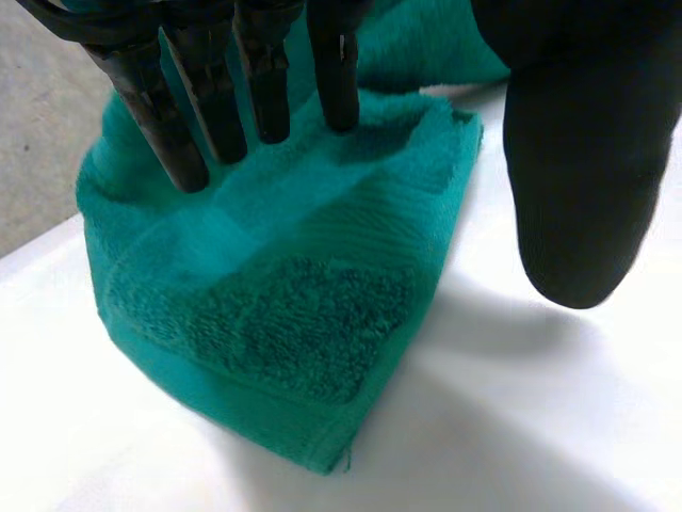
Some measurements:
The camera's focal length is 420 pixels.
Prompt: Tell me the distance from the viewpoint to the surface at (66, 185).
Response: Around 56.9 centimetres

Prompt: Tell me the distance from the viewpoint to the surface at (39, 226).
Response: Around 56.3 centimetres

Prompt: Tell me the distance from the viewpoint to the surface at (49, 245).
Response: Around 47.4 centimetres

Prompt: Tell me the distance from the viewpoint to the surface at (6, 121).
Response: Around 51.8 centimetres

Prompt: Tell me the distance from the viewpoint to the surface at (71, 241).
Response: Around 43.6 centimetres

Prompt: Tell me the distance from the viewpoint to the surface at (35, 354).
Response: Around 22.7 centimetres

